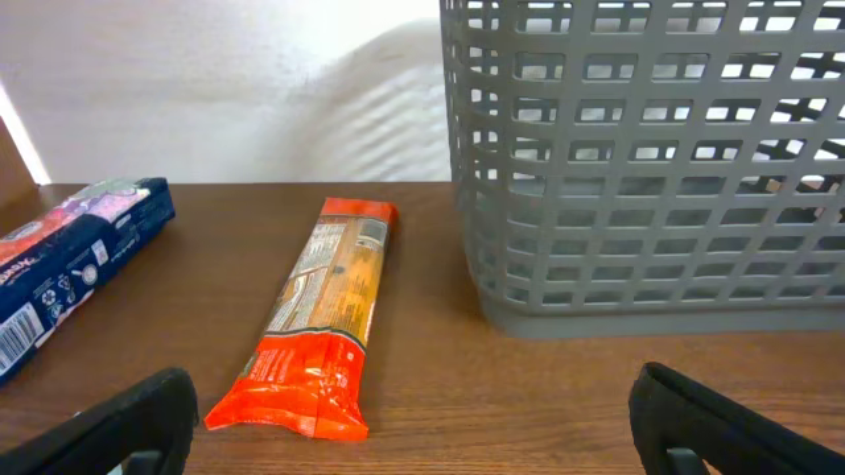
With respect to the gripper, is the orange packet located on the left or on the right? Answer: Left
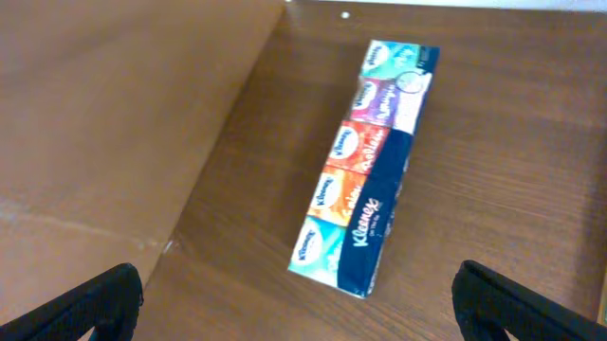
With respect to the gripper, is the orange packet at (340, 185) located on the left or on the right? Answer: Right
